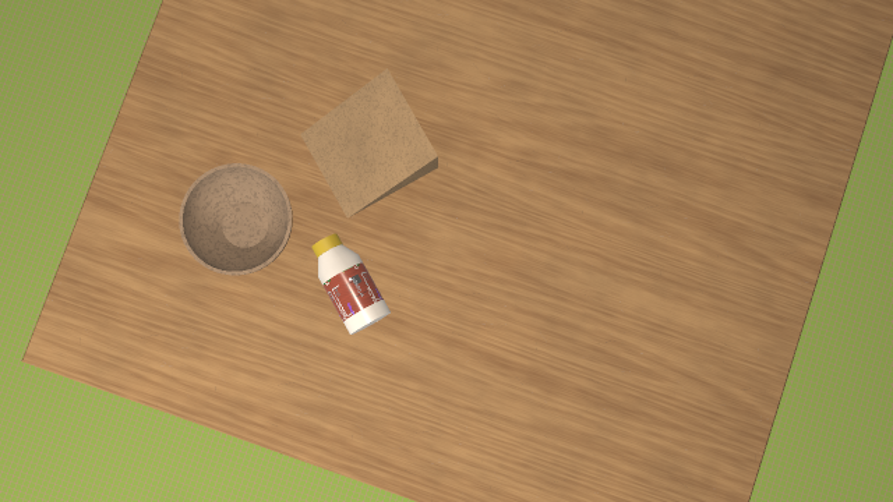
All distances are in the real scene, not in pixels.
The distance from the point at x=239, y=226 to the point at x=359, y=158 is 14.8 centimetres.
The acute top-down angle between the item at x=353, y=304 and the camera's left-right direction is 60°.
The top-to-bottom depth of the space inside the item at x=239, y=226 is 4.7 centimetres.
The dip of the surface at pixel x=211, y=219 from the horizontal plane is 43°.
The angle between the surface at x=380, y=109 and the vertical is 61°.
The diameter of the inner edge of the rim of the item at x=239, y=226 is 10.7 centimetres.
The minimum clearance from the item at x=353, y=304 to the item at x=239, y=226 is 2.5 centimetres.
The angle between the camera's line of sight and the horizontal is 84°.
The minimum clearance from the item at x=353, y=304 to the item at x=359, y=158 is 2.8 centimetres.
